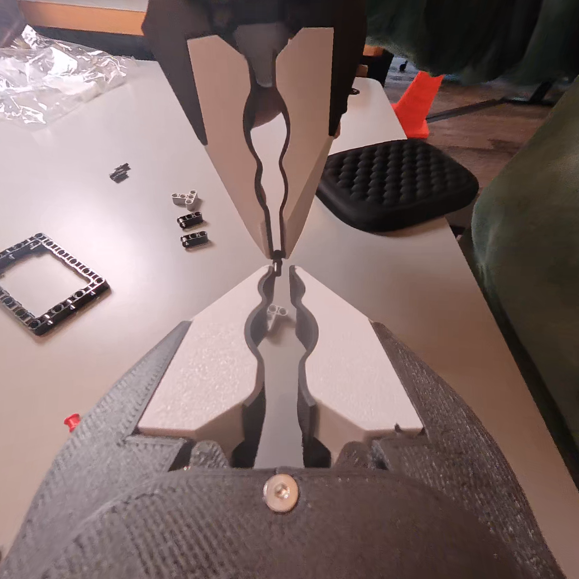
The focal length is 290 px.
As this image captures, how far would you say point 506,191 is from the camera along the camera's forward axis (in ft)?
0.79

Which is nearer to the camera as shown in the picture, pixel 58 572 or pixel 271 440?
pixel 58 572

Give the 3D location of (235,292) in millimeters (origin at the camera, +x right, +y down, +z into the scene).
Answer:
(-21, 1, 110)

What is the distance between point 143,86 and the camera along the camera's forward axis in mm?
466

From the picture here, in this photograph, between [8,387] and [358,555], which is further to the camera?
[8,387]

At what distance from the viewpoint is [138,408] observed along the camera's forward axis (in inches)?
2.62

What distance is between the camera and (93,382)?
175 millimetres

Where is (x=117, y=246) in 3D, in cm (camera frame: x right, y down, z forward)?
(-15.0, -3.7, 24.8)

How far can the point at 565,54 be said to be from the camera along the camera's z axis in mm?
248

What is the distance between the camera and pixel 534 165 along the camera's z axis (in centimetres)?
22.4

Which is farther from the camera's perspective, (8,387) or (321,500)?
(8,387)

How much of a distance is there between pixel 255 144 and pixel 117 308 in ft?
0.90

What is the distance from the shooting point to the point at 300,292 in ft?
0.39

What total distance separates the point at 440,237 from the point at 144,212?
11.41 inches

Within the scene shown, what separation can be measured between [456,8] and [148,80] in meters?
0.47

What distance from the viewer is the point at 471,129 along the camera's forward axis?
7.133ft

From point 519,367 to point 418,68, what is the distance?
0.27 m

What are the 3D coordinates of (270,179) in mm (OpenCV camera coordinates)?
(-23, -124, 330)

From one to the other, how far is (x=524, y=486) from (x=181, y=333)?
0.20 meters

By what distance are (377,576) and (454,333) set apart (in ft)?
0.69

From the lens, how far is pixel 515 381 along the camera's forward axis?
199 mm
